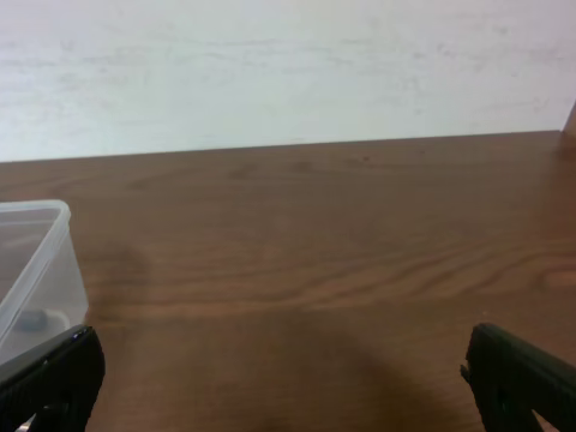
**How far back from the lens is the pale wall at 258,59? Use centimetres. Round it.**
53 centimetres.

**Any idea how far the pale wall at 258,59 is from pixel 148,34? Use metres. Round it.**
0.15 metres.

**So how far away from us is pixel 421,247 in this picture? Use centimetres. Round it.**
40 centimetres.

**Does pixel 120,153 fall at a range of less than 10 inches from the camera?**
No.

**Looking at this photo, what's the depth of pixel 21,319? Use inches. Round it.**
8 inches.

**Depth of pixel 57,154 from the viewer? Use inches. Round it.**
23 inches.

